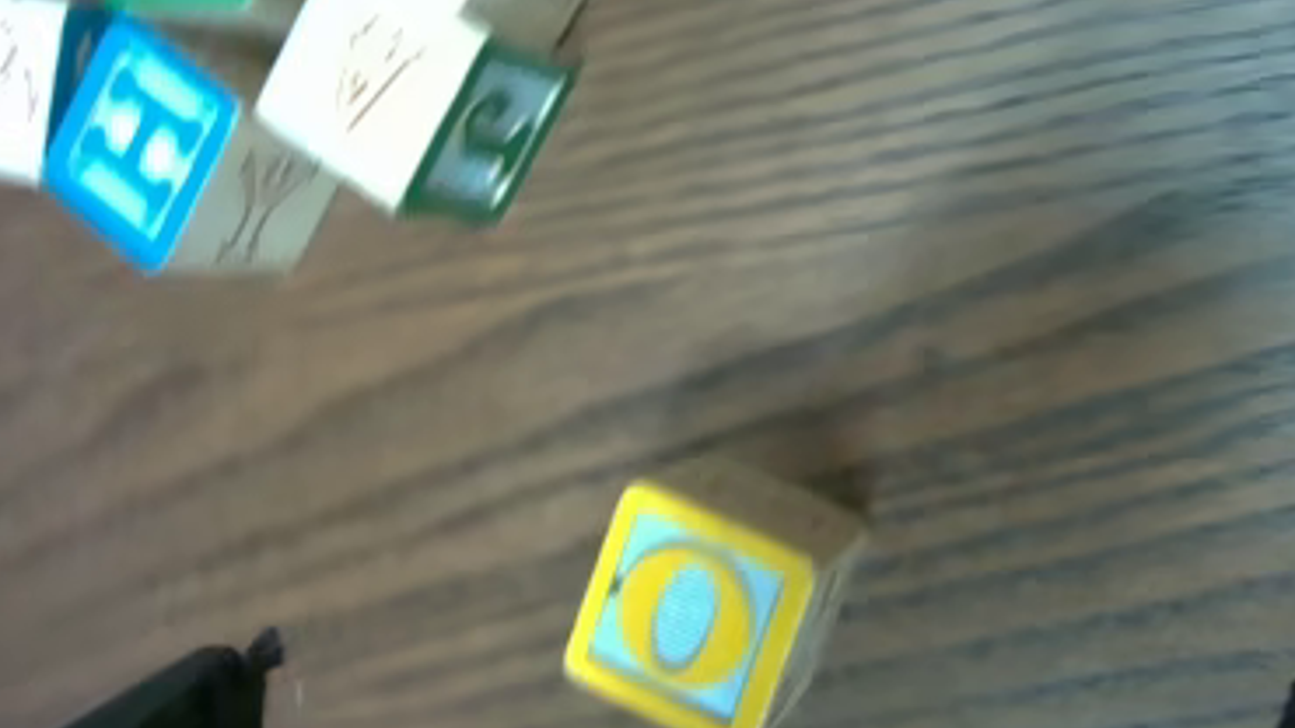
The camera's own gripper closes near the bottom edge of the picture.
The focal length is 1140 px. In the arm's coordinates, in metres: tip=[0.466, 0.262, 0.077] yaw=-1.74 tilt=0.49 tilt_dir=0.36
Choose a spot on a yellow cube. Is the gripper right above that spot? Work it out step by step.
Yellow cube: at (729, 551)
Where the gripper would land: (942, 521)
Gap right in the image ~ -0.024 m
Gap up in the image ~ 0.001 m
Image right, in the arm's axes = (cos(yaw), sin(yaw)) = (cos(-1.74), sin(-1.74)) = (-0.168, -0.986)
Image up, in the arm's axes = (-sin(yaw), cos(yaw)) = (0.986, -0.168)
Move = gap right * image right + gap up * image up = -0.024 * (-0.168, -0.986) + 0.001 * (0.986, -0.168) = (0.005, 0.023) m
Goal = tip + move = (0.466, 0.262) + (0.005, 0.023) = (0.471, 0.285) m
Length of the move = sqrt(0.005**2 + 0.023**2) = 0.024 m
Lined up (within 0.02 m)? 0.024 >= 0.02, so no
